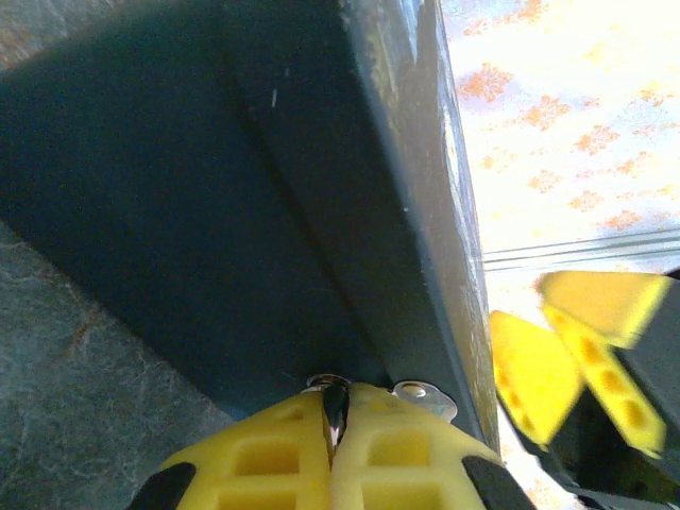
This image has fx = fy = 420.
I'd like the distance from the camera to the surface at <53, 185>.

~67 millimetres

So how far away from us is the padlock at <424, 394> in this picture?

~91 millimetres

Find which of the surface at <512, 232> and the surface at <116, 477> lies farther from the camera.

The surface at <512, 232>

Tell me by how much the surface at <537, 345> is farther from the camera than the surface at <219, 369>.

~105 millimetres

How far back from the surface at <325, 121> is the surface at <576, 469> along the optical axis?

~140 millimetres

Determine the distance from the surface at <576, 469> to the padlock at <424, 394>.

~150 millimetres

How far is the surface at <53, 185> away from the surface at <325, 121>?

~48 millimetres

